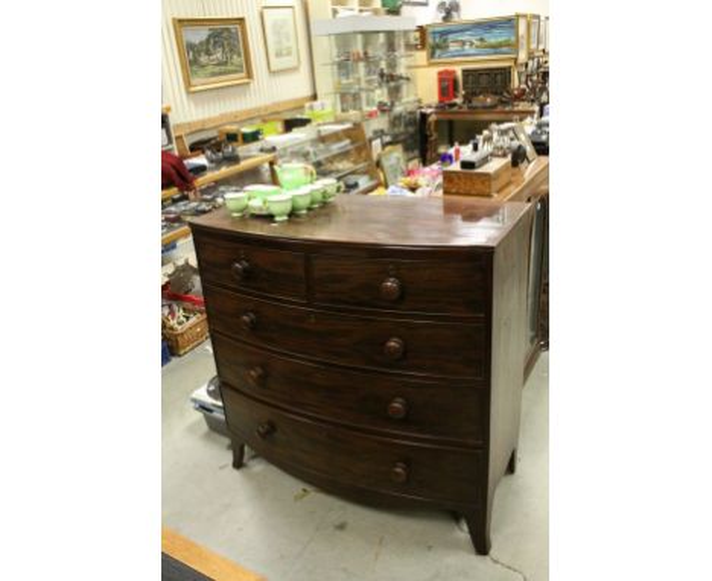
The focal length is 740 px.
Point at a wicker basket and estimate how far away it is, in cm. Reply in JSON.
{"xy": [187, 335], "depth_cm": 392.3}
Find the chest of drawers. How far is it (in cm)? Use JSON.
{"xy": [375, 346], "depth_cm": 231.3}
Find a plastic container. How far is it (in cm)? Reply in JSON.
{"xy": [210, 406], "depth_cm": 310.9}
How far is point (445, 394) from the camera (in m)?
2.295
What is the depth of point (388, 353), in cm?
227.1
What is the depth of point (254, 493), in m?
2.838
